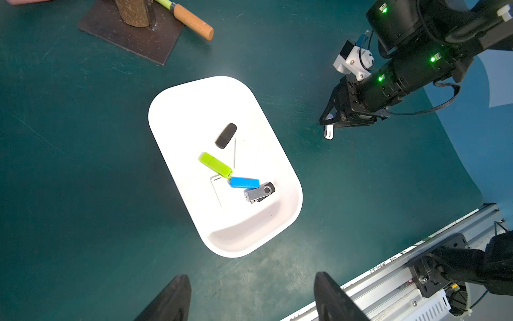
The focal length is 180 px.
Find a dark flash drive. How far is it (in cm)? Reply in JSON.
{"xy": [223, 139], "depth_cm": 31.1}
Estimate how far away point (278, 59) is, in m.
0.407
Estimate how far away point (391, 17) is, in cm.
21.6
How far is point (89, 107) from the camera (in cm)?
27.3
